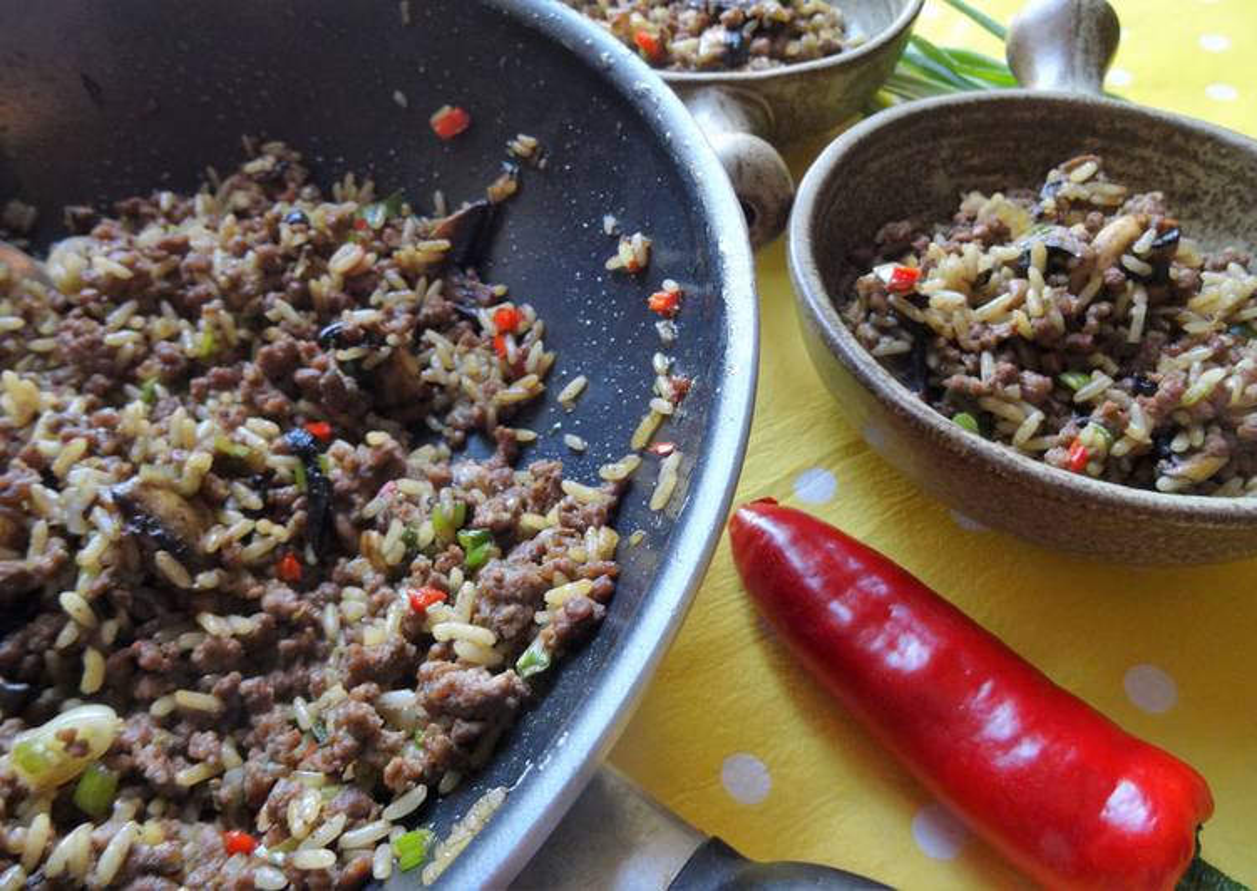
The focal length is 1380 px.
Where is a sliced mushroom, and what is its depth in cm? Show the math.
Location: (163, 518)
Opposite edges: (114, 486), (203, 551)
Span in the image = sqrt((203 - 114)^2 + (551 - 486)^2) = 110 px
True span ≈ 2.3 cm
Distance from the camera = focal length * true span / span in the image = 1380 * 2.3 / 110 = 28.9 cm
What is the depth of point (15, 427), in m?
0.313
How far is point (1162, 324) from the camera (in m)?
0.319
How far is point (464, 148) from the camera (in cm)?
34.8
